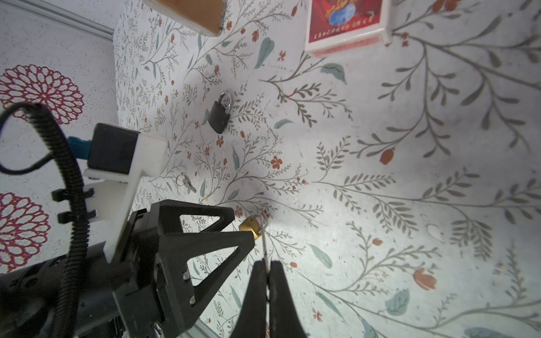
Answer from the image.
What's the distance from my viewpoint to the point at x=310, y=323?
about 18 cm

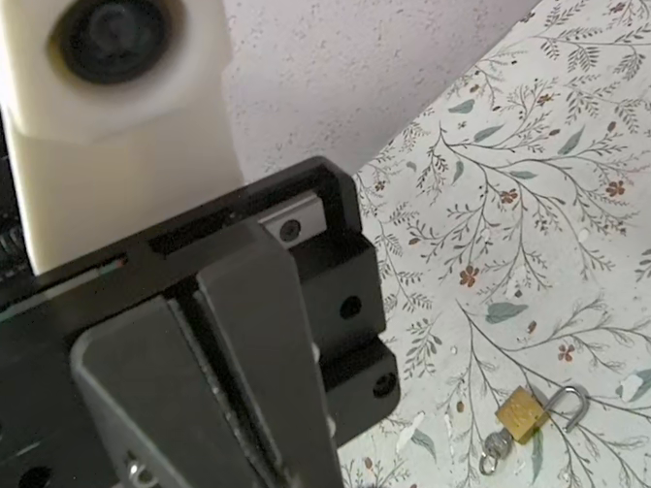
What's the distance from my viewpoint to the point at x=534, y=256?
about 49 cm

